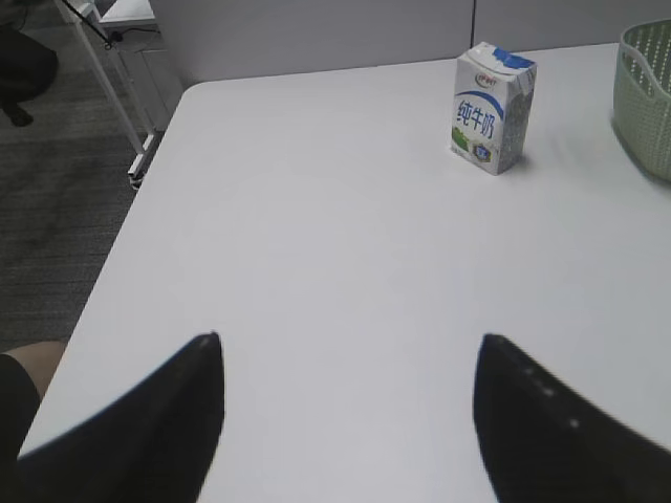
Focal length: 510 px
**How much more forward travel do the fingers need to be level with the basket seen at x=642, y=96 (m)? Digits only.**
0.351

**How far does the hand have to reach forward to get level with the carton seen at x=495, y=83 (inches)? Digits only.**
13.5

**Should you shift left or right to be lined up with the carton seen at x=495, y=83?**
right

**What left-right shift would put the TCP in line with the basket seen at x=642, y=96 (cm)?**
right by 25.3

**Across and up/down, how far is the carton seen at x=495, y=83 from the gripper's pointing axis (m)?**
right by 0.127 and up by 0.036

